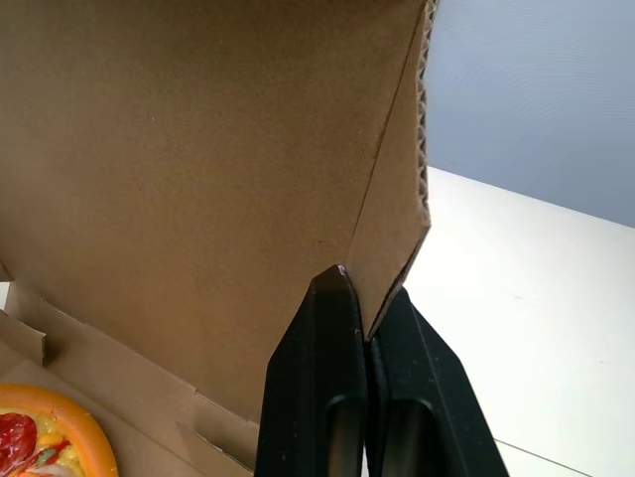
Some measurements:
Estimate the distance from the camera to the spot at pixel [163, 252]. (in cm) Answer: Approx. 15.3 cm
how far away is the spot at pixel [238, 174] from the spot at pixel [376, 28]
(in cm) Answer: Approx. 5.8 cm
Determine whether the spot at pixel [389, 368] or the spot at pixel [238, 174] is closer to the camera. Answer: The spot at pixel [389, 368]
I want to know how far the spot at pixel [16, 344] is from the camera. (in cm) Answer: Approx. 24.0 cm
